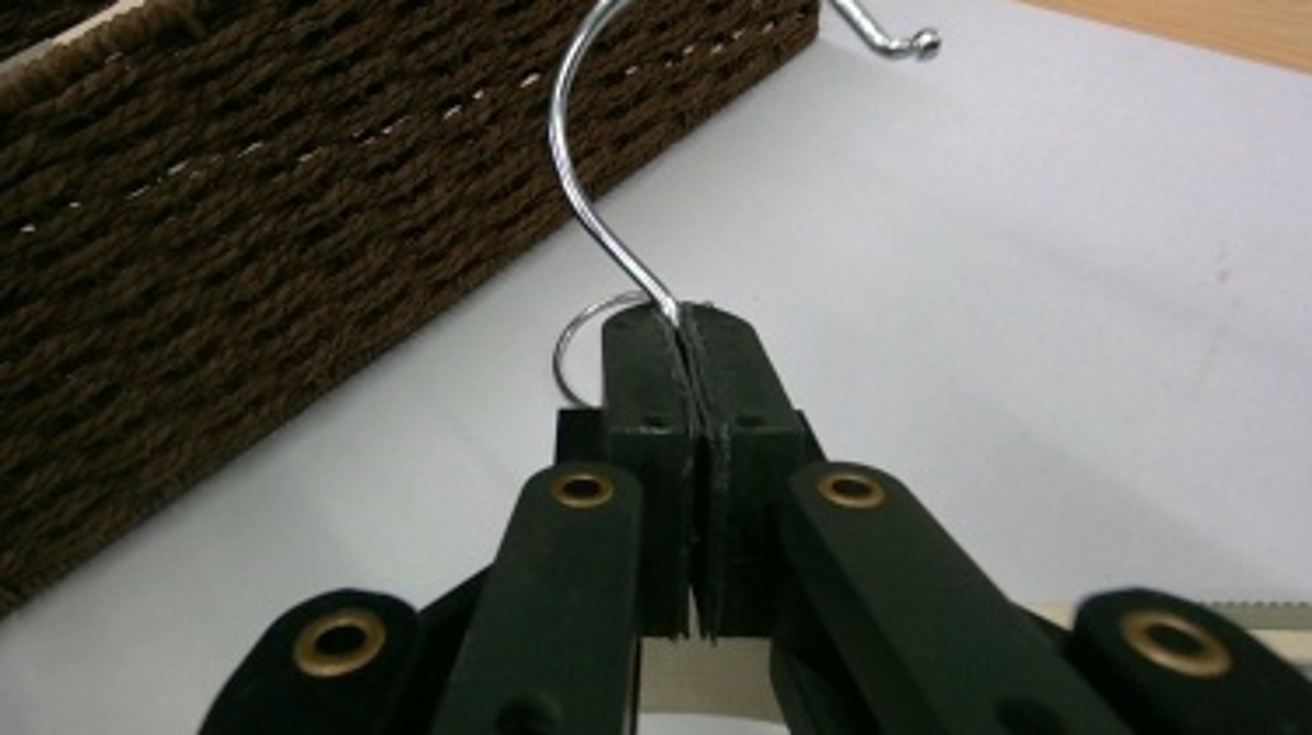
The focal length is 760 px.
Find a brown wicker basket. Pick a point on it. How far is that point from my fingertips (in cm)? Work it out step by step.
Where the fingertips would meet: pixel (667, 365), depth: about 11.2 cm
Brown wicker basket: pixel (180, 222), depth: about 18.7 cm
Forward = object depth - fingertip depth = 18.7 - 11.2 = 7.5 cm
Right of the fingertips: about -11.5 cm
Down from the fingertips: about -3.1 cm
Total distance = sqrt(forward^2 + right^2 + down^2) = sqrt(7.5^2 + (-11.5)^2 + (-3.1)^2) = 14.1 cm
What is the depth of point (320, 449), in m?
0.235
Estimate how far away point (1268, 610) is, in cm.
15.5
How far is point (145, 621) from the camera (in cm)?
20.9
